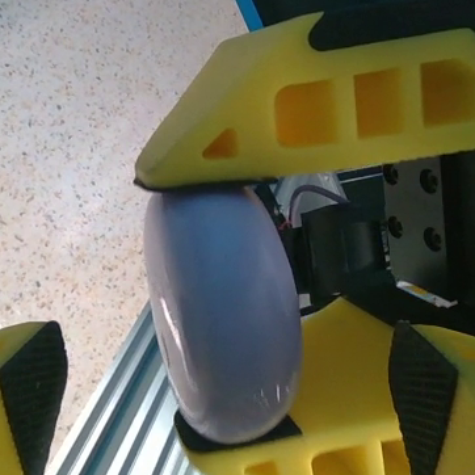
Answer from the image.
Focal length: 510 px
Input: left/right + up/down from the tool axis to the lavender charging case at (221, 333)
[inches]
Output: 0.0 inches left and 0.6 inches up.
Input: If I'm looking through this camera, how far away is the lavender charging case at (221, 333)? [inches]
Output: About 3.0 inches.
